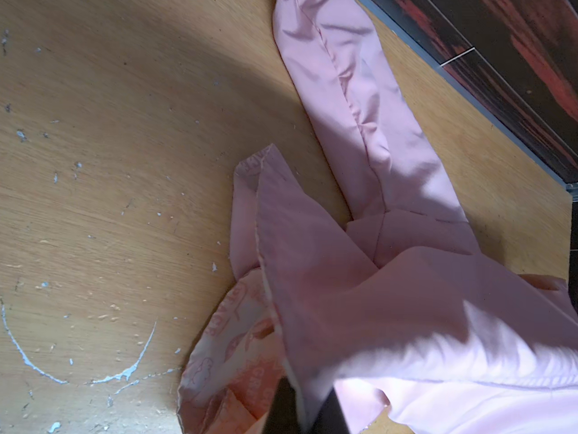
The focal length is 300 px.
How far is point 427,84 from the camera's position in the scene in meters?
0.450

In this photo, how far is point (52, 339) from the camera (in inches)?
8.83

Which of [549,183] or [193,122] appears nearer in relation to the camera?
[193,122]

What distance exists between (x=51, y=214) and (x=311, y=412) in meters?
0.241

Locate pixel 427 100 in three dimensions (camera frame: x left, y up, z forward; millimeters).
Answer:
(-209, 163, 447)

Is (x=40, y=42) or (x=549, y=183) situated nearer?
(x=40, y=42)

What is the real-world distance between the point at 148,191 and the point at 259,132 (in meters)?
0.120

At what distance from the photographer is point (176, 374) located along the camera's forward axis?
10.18 inches

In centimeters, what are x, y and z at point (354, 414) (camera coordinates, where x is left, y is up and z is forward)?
(-4.9, -13.7, 22.0)

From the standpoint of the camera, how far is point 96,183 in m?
0.245

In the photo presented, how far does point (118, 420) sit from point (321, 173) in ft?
0.917

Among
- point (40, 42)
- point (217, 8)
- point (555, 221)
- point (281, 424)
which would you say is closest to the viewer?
point (281, 424)

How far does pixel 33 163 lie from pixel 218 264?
152 millimetres

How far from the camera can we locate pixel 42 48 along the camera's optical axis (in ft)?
0.781

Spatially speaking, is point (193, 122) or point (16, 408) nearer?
point (16, 408)

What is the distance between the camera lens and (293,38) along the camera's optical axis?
0.323 meters

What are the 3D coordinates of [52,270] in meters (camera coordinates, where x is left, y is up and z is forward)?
(0.171, -0.037, 0.228)

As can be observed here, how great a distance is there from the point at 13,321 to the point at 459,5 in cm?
56.1

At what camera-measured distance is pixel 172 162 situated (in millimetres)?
273

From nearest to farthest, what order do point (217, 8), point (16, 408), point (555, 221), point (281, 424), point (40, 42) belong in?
point (281, 424)
point (16, 408)
point (40, 42)
point (217, 8)
point (555, 221)

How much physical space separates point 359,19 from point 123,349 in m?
0.387

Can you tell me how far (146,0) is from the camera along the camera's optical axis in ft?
0.904

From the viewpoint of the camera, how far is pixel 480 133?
1.660ft
